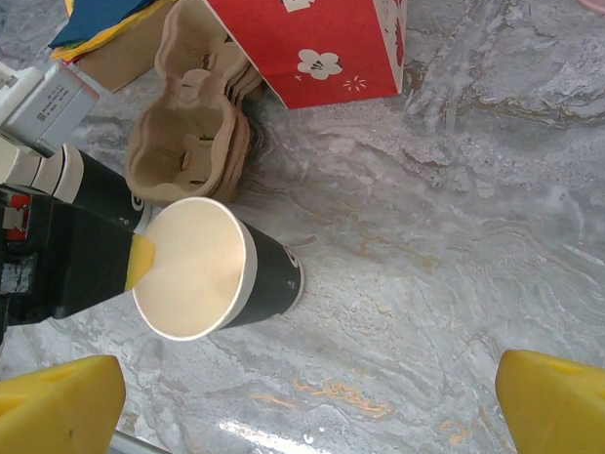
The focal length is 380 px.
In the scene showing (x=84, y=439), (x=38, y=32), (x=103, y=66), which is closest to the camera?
(x=84, y=439)

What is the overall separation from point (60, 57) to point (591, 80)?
51.4 centimetres

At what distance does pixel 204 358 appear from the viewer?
0.337m

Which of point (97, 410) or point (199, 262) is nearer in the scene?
point (97, 410)

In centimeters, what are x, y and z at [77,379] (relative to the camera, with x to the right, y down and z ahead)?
(-4.6, 3.1, 7.8)

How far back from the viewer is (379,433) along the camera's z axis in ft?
0.877

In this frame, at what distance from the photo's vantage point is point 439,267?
28.2cm

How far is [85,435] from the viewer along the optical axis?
80 mm

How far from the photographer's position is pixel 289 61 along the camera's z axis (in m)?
0.304

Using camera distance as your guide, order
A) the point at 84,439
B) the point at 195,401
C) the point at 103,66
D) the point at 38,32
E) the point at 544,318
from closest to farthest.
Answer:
the point at 84,439
the point at 544,318
the point at 195,401
the point at 103,66
the point at 38,32

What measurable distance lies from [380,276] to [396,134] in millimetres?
122

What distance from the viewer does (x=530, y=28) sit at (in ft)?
0.995

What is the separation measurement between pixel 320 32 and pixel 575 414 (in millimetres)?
268

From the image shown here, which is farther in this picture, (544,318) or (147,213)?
(147,213)

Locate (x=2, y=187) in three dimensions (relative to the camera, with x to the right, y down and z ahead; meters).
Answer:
(-0.146, -0.019, 0.185)

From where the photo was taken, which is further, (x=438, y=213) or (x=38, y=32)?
(x=38, y=32)

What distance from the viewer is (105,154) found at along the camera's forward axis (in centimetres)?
46.4

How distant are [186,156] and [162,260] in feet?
0.480

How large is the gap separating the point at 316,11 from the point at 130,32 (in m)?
0.268

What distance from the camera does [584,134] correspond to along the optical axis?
0.268 meters

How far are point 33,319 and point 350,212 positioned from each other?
226mm

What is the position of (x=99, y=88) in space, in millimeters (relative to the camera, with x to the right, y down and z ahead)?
(-271, -184, 506)

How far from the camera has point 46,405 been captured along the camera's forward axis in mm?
69
